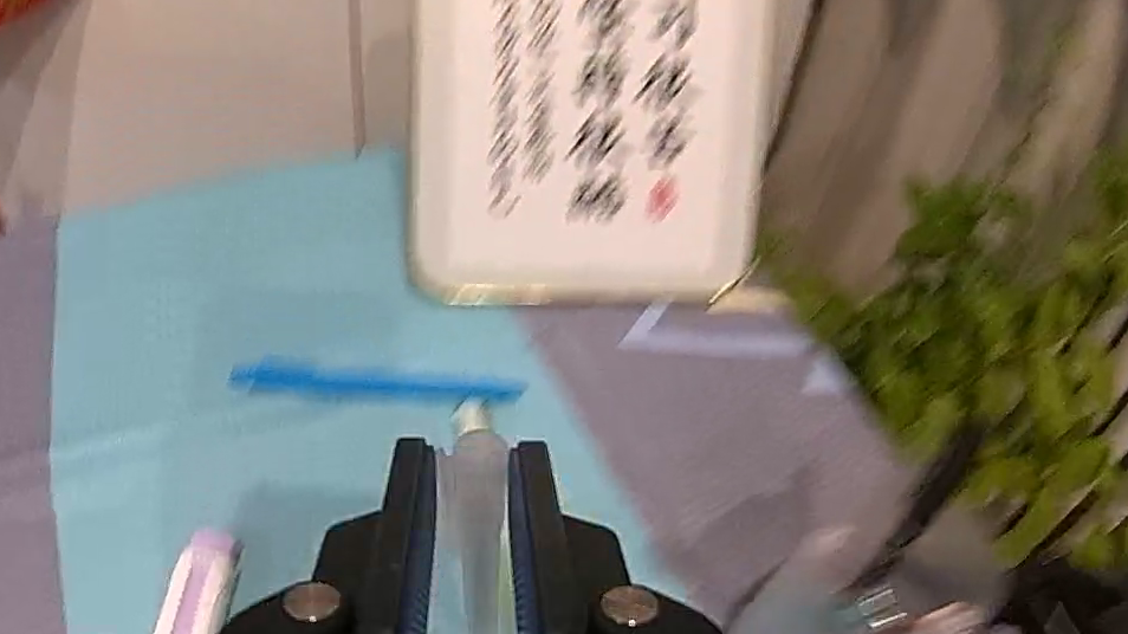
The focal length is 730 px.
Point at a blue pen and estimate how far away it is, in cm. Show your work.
Position in the image: (283, 375)
Edge pixels: (232, 371), (518, 397)
Size in the image = √((518 - 232)² + (397 - 371)²) = 287 px
True size ≈ 14.2 cm
Distance from the camera = focal length × true size / size in the image = 730 × 14.2 / 287 = 36.1 cm
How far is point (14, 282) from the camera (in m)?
0.386
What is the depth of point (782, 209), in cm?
104.1
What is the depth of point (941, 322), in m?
0.498
